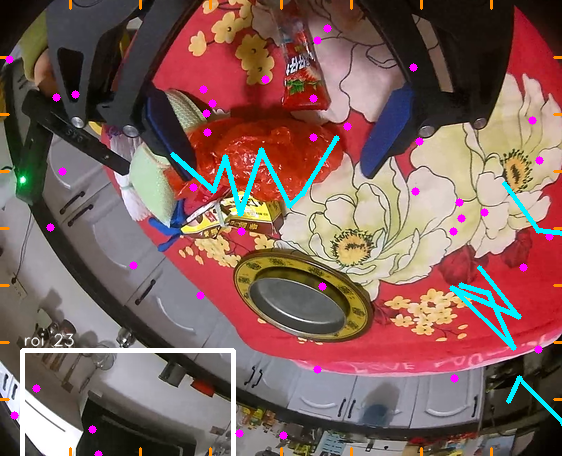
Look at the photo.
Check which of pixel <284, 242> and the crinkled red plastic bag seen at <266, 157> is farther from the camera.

Pixel <284, 242> sits farther back.

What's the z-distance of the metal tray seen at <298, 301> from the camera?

Its depth is about 28.6 centimetres.

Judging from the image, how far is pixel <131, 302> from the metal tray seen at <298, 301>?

I get 70.2 centimetres.

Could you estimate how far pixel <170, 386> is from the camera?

Approximately 105.2 centimetres.

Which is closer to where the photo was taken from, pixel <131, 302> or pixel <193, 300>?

Pixel <131, 302> is closest.

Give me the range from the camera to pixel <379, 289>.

20.2 centimetres.

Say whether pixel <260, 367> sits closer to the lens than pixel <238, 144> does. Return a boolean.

False

